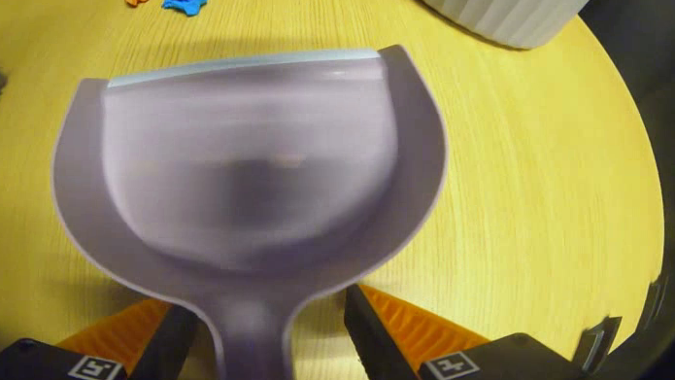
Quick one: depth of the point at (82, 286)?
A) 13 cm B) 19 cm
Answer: A) 13 cm
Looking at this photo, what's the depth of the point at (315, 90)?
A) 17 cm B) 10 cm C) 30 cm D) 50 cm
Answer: A) 17 cm
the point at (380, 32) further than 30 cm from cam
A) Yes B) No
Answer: B) No
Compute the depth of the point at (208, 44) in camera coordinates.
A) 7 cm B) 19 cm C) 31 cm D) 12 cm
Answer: B) 19 cm
